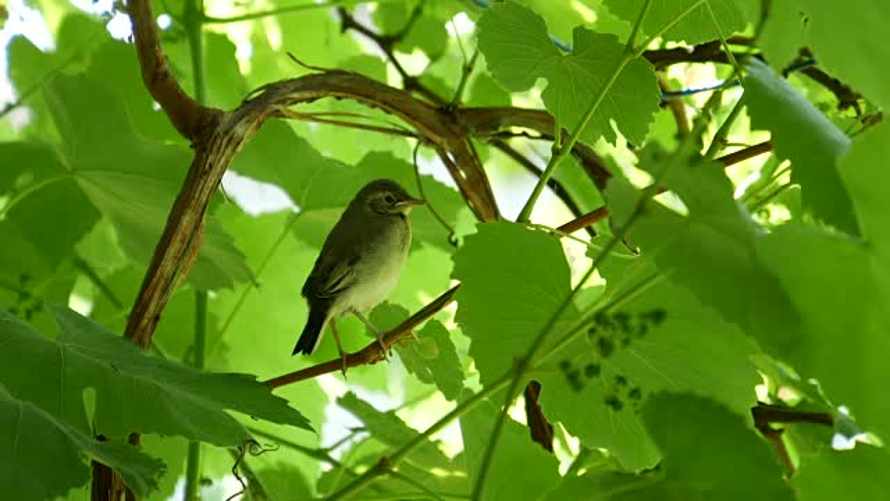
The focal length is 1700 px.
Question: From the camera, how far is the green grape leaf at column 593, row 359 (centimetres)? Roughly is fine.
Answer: 92 cm

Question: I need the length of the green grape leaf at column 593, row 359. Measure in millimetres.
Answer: 174 mm

